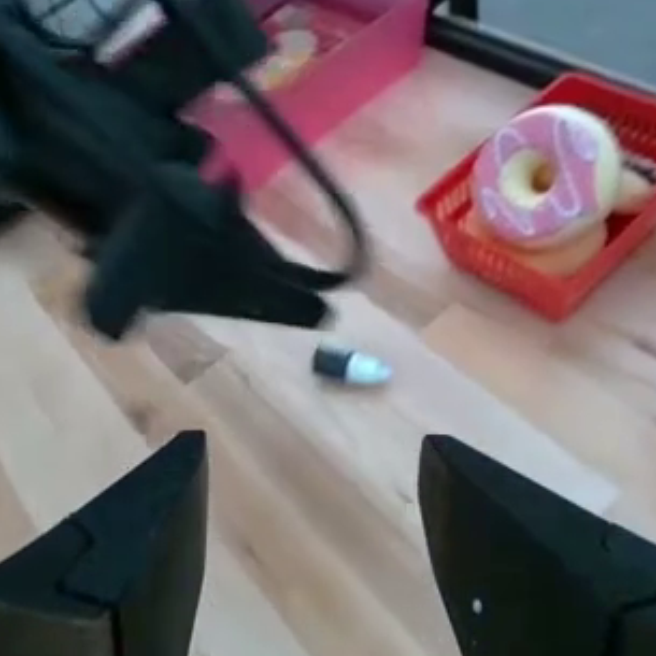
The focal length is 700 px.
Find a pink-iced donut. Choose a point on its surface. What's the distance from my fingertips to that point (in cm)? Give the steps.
Where the fingertips would meet: pixel (318, 464), depth ≈ 10.9 cm
Pink-iced donut: pixel (547, 166), depth ≈ 40.1 cm
Ahead = object depth - fingertip depth = 40.1 - 10.9 = 29.2 cm
Right of the fingertips ≈ 16.1 cm
Down from the fingertips ≈ -12.1 cm
Distance = √(ahead² + right² + down²) = √(29.2² + 16.1² + (-12.1)²) = 35.5 cm
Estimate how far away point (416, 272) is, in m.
0.479
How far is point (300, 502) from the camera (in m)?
0.407
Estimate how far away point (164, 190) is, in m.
0.204
